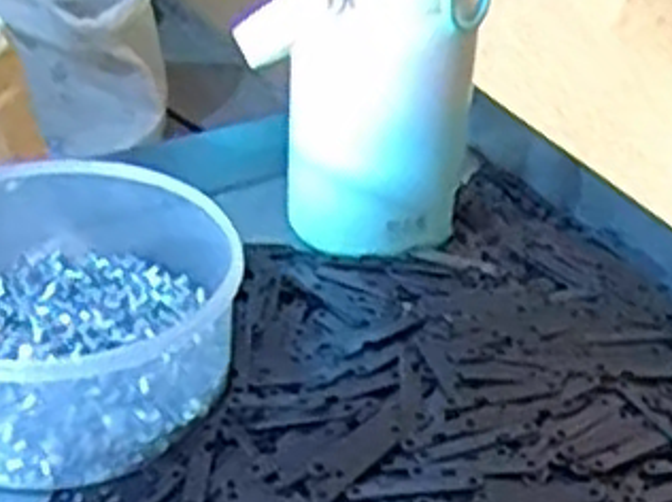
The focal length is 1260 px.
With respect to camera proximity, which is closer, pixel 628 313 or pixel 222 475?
pixel 222 475

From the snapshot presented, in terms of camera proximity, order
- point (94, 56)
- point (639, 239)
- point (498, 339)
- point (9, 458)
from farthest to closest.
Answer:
1. point (94, 56)
2. point (639, 239)
3. point (498, 339)
4. point (9, 458)

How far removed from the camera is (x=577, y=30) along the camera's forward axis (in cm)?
183.2

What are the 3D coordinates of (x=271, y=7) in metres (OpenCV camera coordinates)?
(-0.030, -0.115, 0.597)

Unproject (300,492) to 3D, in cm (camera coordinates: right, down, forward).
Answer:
(-1.3, 9.3, 49.2)

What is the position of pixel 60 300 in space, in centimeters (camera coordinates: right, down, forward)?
(-12.2, 2.2, 57.6)

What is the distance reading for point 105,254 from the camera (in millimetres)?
624

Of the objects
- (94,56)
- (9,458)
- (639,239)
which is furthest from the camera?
(94,56)

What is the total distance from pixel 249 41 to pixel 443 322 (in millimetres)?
169

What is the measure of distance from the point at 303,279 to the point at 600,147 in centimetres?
127.3

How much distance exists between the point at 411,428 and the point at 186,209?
0.176 meters

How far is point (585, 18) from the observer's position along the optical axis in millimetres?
1780

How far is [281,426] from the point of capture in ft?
1.731

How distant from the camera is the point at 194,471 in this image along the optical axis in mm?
508

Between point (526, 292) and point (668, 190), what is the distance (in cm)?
114.2

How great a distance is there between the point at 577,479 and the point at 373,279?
0.168 m

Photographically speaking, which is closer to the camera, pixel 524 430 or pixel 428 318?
pixel 524 430

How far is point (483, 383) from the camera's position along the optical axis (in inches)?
21.33

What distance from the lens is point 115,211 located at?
0.611 meters

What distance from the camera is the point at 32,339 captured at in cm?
55.0

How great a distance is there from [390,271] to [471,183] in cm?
10.7

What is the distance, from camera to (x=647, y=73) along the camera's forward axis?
1.671 metres

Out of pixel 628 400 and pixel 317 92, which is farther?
pixel 317 92
